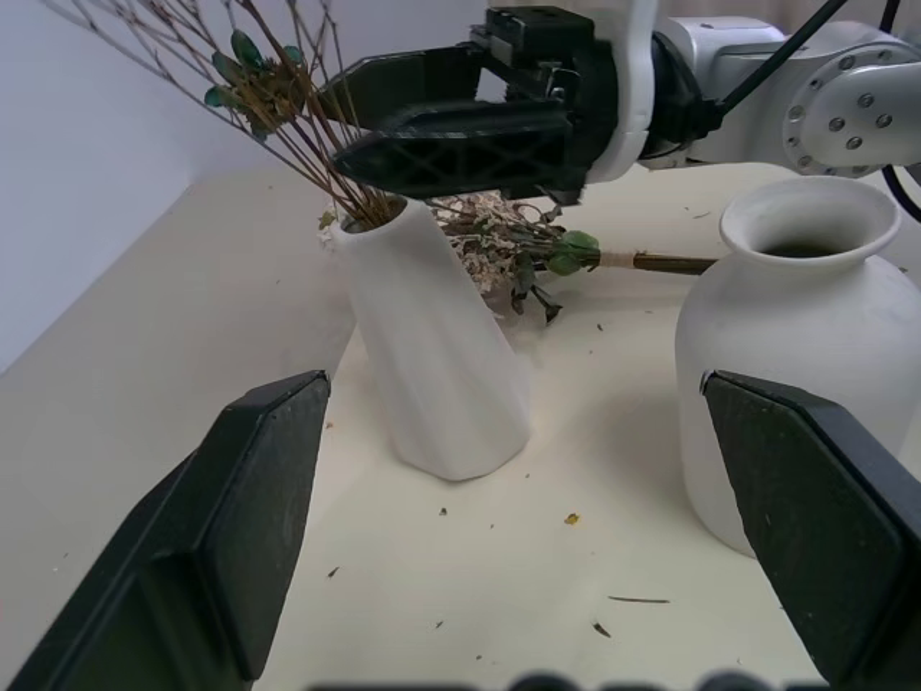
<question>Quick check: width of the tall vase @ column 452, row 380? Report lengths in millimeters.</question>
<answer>around 62 millimeters</answer>
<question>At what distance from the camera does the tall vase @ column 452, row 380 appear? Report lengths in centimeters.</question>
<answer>around 26 centimeters</answer>
